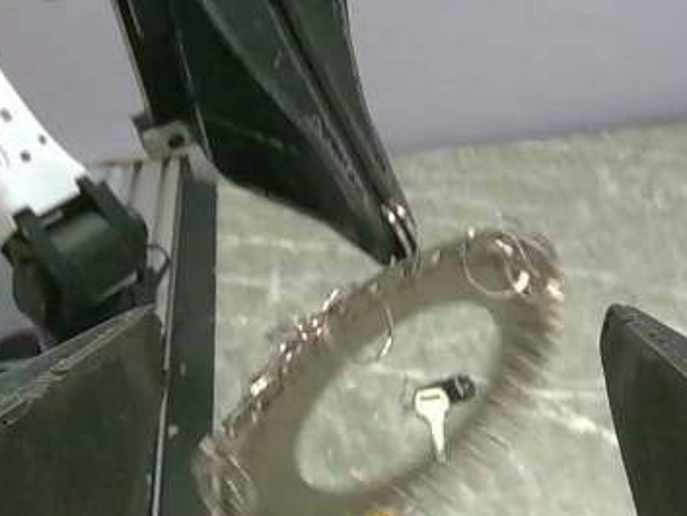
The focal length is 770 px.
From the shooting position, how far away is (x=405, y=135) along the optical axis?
2.842 feet

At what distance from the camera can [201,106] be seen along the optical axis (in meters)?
0.249

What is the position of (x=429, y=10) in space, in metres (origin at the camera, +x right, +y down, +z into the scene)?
(0.089, -0.256, 0.779)

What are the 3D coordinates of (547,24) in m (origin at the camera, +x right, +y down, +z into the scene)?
(0.222, -0.253, 0.805)

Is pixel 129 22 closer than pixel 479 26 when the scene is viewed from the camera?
Yes

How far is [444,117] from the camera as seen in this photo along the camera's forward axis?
860 millimetres

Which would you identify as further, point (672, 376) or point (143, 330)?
point (143, 330)

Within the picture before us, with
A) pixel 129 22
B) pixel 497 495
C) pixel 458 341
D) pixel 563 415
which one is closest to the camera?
pixel 129 22

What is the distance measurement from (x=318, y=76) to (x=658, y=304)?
49.9cm

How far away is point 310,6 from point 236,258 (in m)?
0.511

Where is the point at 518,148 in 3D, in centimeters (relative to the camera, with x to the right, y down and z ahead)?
(19.6, -12.2, 83.8)

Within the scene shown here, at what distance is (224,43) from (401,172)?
60.9cm

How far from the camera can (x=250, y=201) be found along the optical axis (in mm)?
791

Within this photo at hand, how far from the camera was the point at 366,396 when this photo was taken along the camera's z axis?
0.578 m

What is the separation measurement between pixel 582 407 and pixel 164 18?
432 mm

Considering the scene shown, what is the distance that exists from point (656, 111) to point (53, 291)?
0.709 metres

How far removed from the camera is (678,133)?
844mm

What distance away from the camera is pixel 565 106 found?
87.2cm

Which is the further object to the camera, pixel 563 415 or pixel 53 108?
pixel 53 108

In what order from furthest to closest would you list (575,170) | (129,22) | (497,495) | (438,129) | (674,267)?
(438,129) > (575,170) > (674,267) > (497,495) > (129,22)

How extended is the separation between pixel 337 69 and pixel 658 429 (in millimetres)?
142

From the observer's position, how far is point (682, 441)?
105 millimetres

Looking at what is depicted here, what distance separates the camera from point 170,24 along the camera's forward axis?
0.234 meters
